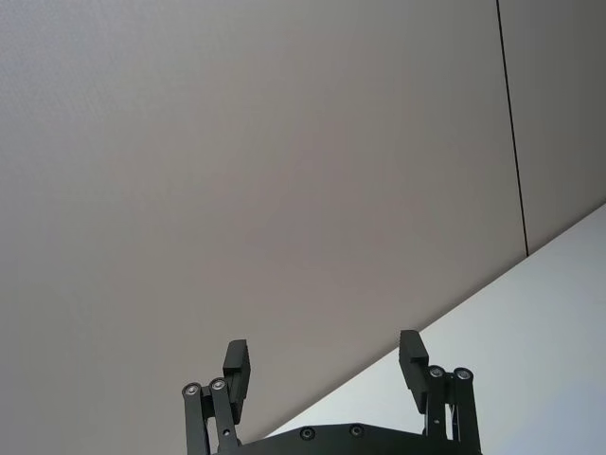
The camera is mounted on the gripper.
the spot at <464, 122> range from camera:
0.484 m
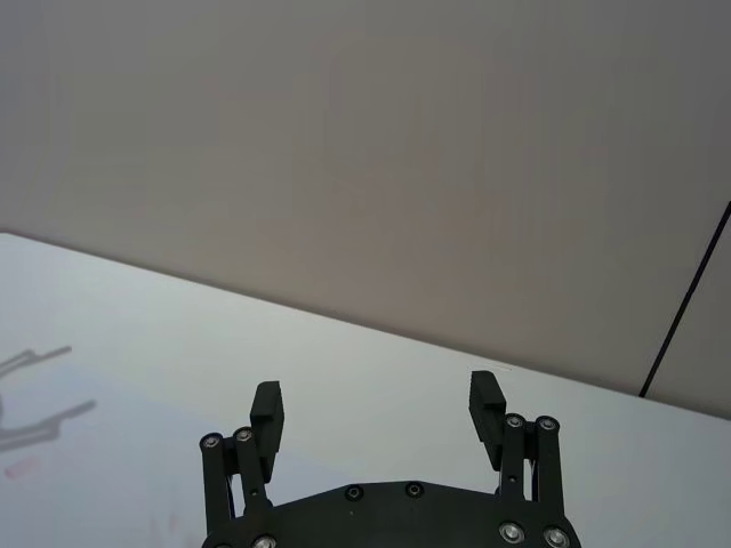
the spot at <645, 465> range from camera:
0.350 m
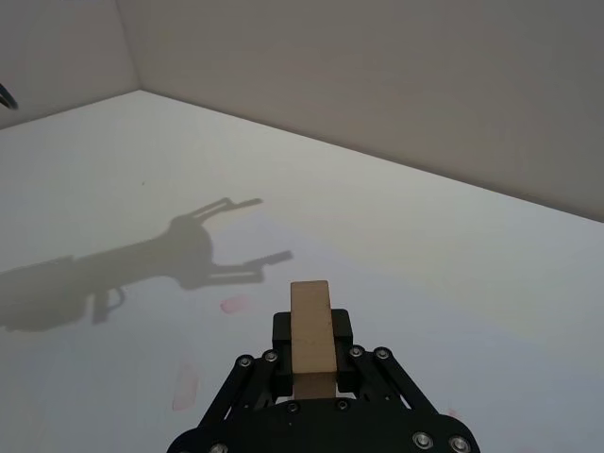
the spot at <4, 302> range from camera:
0.277 m
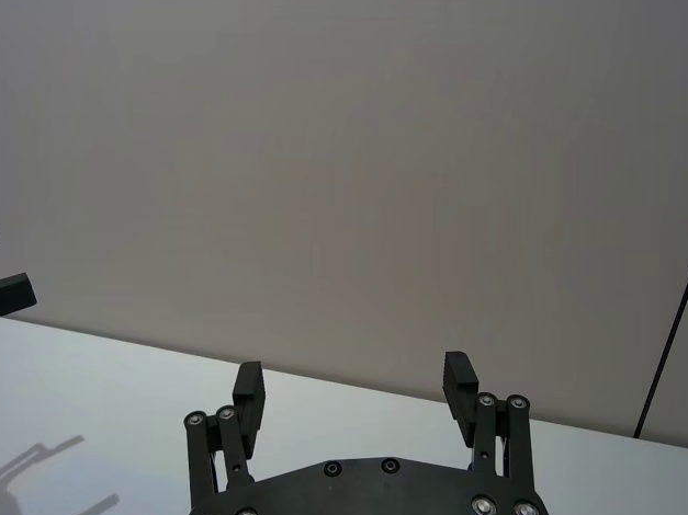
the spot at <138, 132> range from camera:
0.436 m
